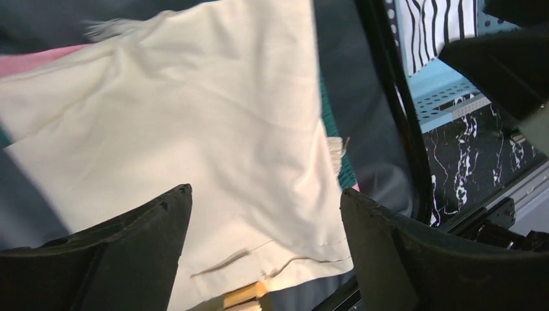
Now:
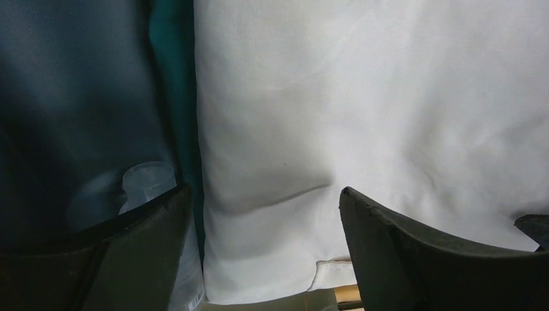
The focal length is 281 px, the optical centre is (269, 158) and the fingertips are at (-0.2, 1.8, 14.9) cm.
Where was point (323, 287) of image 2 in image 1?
[214, 296]
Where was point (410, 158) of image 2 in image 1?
[222, 188]
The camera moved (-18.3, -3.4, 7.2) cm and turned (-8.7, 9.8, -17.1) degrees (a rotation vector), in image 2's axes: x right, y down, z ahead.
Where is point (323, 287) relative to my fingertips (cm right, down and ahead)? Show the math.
Match in image 1: (214, 296)
Lens distortion: small
With the camera's turn undone = (214, 296) rotated by (8.7, -9.8, 17.1) degrees = (134, 224)
Shift in x = 134 − 323 = -189 px
Pixels from centre = 134 − 269 = -135 px
Depth = (focal length × move right − pixels from centre × move ahead) ÷ shift = (281 × (-18.3) − (-135) × 7.2) ÷ (-189) = (-5142.3 − (-972)) ÷ (-189) = -4170.3 ÷ (-189) = 22.1 cm
Right of the camera ≈ 4.3 cm
Down from the camera ≈ 10.3 cm
Offset = (right, down, depth) − fingertips = (4.3, 10.3, 22.1) − (-0.2, 1.8, 14.9) = (4.5, 8.5, 7.2) cm
If I closed now, would that point be between the fingertips? no
